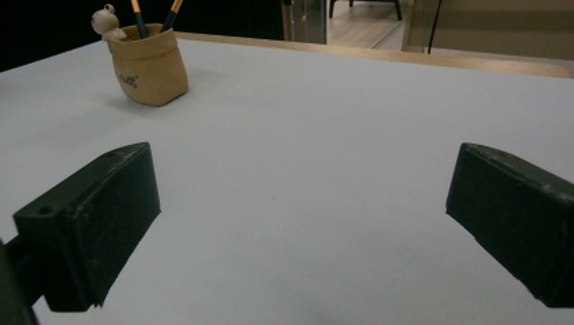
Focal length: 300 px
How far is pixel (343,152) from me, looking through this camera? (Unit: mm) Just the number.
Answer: 247
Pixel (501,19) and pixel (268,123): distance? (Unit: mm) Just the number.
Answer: 1334
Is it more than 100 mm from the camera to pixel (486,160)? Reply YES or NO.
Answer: NO
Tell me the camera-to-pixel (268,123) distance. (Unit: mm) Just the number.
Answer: 295
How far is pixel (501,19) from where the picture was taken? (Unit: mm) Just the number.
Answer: 1158
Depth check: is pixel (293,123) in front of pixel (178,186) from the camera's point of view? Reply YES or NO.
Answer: NO
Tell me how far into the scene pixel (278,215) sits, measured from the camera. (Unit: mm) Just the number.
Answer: 199
